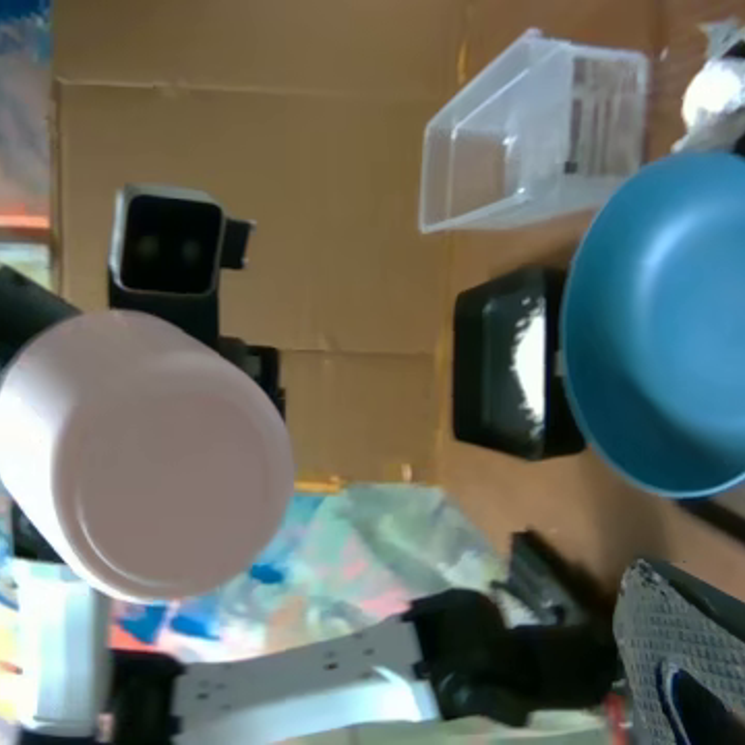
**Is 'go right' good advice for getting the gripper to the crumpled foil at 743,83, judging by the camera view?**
yes

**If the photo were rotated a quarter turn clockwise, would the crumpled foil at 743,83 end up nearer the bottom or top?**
bottom

